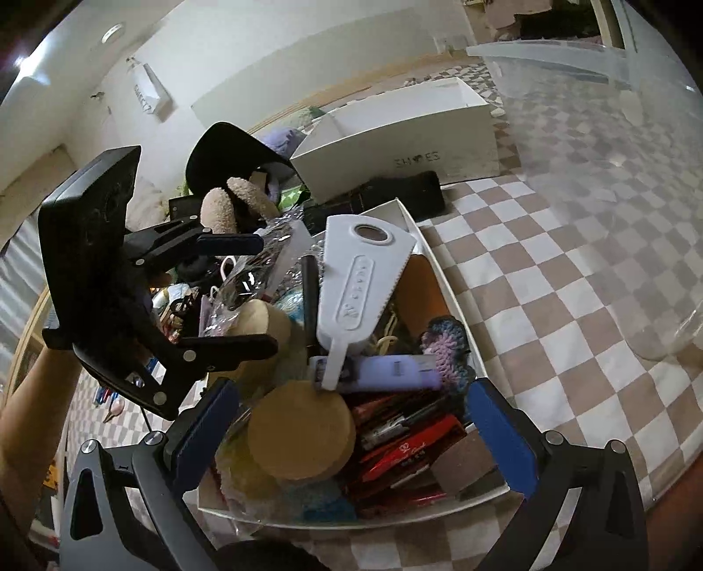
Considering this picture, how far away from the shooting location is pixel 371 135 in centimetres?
32.1

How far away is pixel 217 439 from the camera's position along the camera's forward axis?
0.267 ft

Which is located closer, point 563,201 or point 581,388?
point 581,388

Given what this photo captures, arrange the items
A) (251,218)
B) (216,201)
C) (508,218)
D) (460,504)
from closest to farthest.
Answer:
(460,504) → (508,218) → (216,201) → (251,218)

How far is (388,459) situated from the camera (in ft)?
0.48

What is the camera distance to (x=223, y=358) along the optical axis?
0.422ft

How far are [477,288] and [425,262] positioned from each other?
0.189ft

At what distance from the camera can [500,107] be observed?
0.45 meters

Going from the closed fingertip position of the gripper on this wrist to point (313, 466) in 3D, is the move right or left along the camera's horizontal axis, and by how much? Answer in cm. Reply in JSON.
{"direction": "left", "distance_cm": 2.3}

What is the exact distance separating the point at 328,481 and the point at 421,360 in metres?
0.10

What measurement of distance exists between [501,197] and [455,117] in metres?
0.12

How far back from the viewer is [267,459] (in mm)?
132

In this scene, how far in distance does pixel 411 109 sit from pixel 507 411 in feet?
1.97

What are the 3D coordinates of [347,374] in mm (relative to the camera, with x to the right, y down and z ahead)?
(-4, 42, 154)

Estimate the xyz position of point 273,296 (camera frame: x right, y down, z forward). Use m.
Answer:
(-0.066, -0.005, 0.216)

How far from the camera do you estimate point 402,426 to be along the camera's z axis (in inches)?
5.98

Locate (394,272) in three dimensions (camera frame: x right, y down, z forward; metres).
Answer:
(0.032, -0.023, 0.210)

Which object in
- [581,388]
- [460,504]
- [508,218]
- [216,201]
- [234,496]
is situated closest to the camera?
[460,504]

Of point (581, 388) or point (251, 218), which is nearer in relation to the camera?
point (581, 388)

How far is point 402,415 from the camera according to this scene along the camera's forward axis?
155 mm

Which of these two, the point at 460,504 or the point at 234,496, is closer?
the point at 460,504

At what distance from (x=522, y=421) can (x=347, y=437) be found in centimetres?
9.3

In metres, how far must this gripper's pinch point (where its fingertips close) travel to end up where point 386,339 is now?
0.06

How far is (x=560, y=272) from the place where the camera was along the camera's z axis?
208mm

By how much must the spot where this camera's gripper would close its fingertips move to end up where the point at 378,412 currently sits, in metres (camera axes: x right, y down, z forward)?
(0.014, 0.032, 0.029)

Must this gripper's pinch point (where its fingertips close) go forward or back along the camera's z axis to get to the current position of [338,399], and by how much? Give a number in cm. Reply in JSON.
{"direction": "forward", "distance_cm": 2.4}

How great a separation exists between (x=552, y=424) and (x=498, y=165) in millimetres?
342
